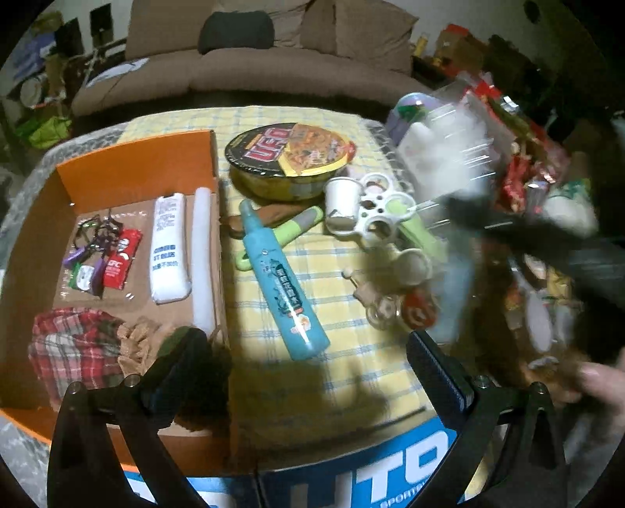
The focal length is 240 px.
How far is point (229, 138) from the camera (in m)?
0.363
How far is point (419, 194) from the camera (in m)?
0.373
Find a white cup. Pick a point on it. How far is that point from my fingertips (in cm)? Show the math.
Where the fingertips would meet: pixel (306, 322), depth: about 13.1 cm
White cup: pixel (343, 191), depth: about 25.8 cm
Ahead = object depth - fingertip depth = 25.8 - 13.1 = 12.7 cm
Right of the fingertips: about 4.1 cm
Down from the fingertips: about -11.1 cm
Straight-line distance = sqrt(ahead^2 + right^2 + down^2) = sqrt(12.7^2 + 4.1^2 + (-11.1)^2) = 17.4 cm
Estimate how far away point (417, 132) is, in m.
0.353
